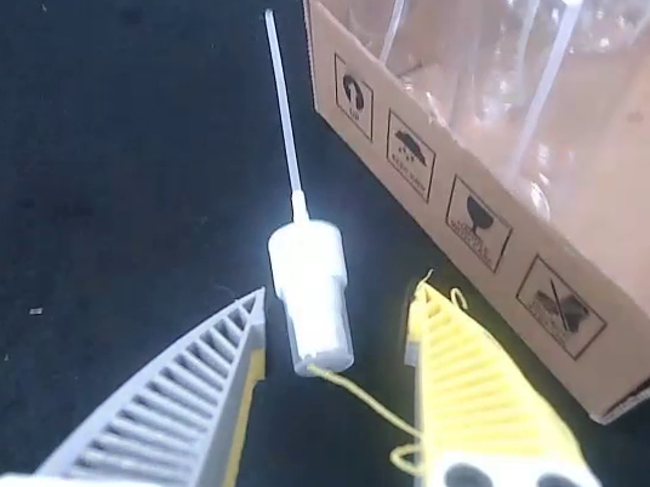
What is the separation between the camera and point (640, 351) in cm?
11.6

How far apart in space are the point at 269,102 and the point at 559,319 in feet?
0.50

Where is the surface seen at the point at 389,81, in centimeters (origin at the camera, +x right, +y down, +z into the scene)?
(1.9, -4.7, 15.7)

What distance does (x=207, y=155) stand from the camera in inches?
8.66

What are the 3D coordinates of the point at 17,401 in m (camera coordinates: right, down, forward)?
(-0.091, 0.047, 0.166)

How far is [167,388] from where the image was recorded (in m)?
0.09

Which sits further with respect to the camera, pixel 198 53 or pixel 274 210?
pixel 198 53

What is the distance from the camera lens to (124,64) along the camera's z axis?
0.838 ft

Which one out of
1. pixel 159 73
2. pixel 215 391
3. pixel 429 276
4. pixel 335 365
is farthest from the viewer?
pixel 159 73

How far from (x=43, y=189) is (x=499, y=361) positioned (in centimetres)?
18.4

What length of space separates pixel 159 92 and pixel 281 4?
83 mm

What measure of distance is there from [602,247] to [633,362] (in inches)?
2.86

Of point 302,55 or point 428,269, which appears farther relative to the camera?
point 302,55

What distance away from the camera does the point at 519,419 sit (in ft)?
0.29

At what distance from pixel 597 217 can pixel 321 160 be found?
10.1 centimetres

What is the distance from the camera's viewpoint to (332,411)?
160mm

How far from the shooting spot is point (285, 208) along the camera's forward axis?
203 millimetres

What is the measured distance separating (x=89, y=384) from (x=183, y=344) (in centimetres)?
8.1

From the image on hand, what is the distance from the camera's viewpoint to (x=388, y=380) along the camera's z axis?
16.4cm

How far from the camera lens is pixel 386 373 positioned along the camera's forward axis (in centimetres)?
16.5

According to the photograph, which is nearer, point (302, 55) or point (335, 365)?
point (335, 365)

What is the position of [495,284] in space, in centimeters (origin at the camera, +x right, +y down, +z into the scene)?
(4.9, 1.2, 15.7)

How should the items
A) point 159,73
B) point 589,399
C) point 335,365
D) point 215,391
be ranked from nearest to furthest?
point 215,391 < point 335,365 < point 589,399 < point 159,73
